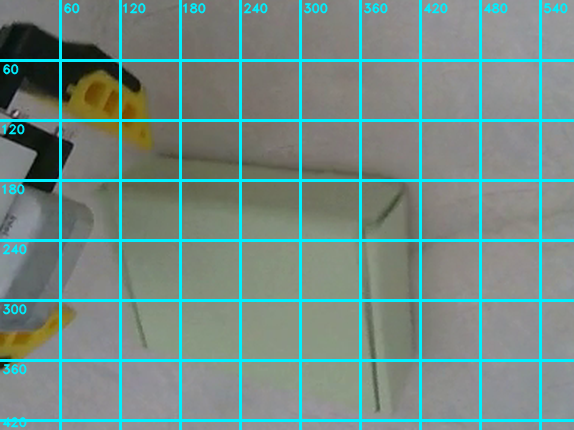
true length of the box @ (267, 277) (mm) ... 151
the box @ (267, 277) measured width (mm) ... 106
